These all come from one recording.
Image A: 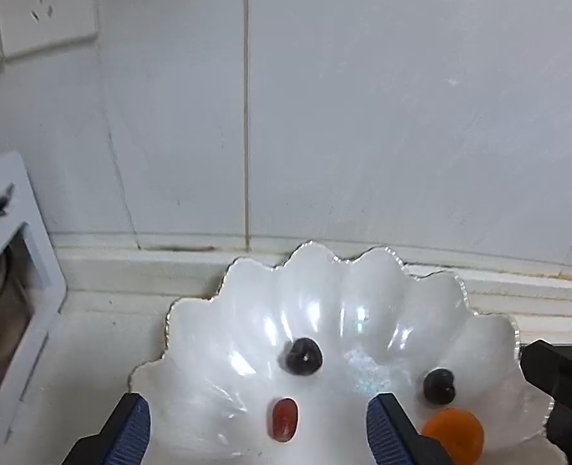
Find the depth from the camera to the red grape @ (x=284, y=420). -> 9.7 inches
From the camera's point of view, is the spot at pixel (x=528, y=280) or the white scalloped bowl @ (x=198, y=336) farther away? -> The spot at pixel (x=528, y=280)
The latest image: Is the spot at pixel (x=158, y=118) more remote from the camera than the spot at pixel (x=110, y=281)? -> No
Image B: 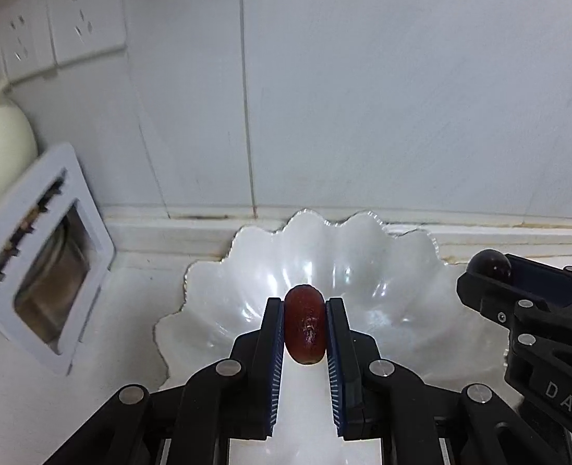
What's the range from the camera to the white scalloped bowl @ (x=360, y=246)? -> 12.7 inches
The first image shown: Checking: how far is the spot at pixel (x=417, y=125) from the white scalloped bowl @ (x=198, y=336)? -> 8.9 inches
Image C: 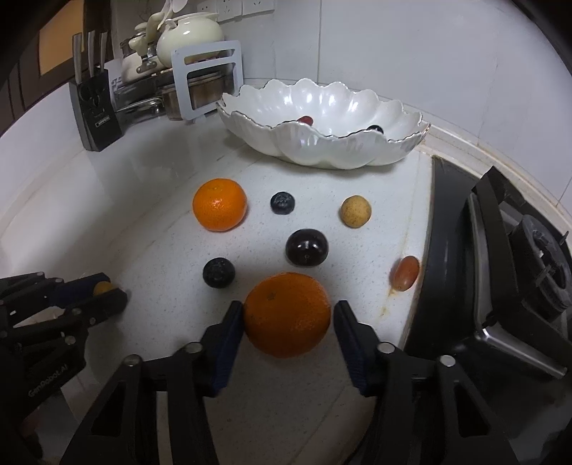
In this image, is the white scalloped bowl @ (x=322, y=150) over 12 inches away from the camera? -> No
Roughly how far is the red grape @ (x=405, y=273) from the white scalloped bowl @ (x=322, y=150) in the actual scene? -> 4.9 inches
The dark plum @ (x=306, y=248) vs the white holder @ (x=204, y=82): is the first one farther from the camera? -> No
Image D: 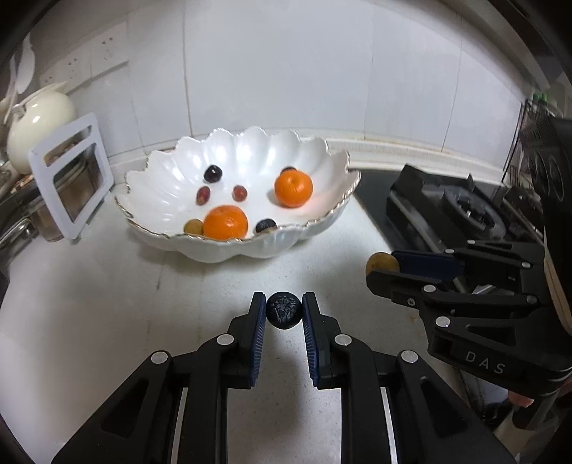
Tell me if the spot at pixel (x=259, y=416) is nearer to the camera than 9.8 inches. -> Yes
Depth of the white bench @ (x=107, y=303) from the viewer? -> 6.7 inches
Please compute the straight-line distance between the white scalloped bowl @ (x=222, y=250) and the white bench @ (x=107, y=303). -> 6.0 inches
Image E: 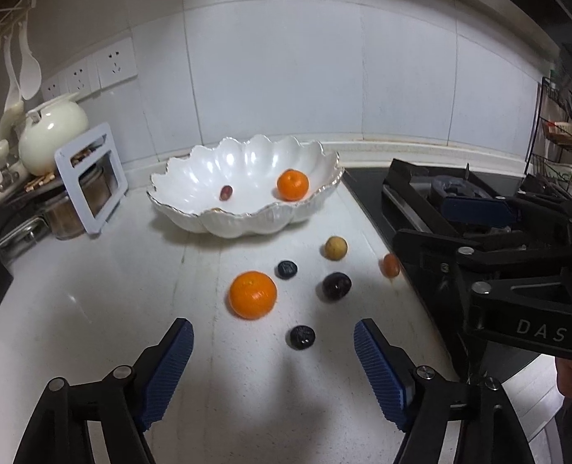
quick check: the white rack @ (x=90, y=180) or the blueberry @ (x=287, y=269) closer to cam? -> The blueberry
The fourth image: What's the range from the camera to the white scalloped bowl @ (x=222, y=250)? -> 6.2 inches
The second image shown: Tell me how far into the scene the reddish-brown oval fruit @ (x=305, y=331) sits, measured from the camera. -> 4.4 inches
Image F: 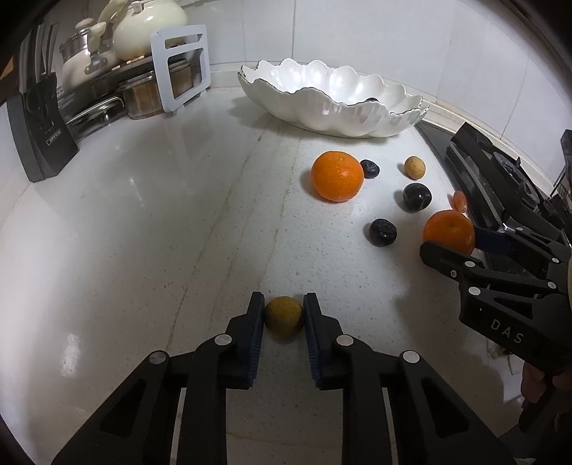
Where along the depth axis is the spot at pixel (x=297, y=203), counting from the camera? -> 7.1 inches
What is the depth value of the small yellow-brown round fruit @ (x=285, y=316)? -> 4.1 inches
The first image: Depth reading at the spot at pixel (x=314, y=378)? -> 11.5 inches
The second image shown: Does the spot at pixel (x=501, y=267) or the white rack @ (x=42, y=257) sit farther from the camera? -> The white rack @ (x=42, y=257)
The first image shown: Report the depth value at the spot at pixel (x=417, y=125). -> 11.2 inches
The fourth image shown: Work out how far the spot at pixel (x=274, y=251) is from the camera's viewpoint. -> 7.3 inches
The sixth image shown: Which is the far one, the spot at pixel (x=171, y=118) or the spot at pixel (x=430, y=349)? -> The spot at pixel (x=171, y=118)
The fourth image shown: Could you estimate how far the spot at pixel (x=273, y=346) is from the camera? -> 6.2 inches
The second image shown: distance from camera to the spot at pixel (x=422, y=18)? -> 7.9 inches
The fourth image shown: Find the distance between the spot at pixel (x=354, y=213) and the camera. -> 11.2 inches
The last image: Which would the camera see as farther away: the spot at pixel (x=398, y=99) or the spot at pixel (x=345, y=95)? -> The spot at pixel (x=345, y=95)
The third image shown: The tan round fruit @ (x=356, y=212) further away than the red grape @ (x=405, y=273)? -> Yes
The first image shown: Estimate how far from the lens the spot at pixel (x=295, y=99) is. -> 10.9 inches
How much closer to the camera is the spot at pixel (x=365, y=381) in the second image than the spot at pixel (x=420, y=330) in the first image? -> 9.6 inches
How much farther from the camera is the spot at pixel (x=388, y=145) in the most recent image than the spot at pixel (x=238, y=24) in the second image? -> 1.6 inches
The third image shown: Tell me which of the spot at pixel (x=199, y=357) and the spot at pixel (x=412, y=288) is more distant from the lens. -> The spot at pixel (x=412, y=288)
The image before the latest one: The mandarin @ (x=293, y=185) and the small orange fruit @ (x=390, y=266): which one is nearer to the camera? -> The small orange fruit
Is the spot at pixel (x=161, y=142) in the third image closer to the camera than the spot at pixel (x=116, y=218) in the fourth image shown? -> No
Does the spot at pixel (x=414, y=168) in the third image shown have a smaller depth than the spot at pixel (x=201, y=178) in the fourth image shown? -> Yes
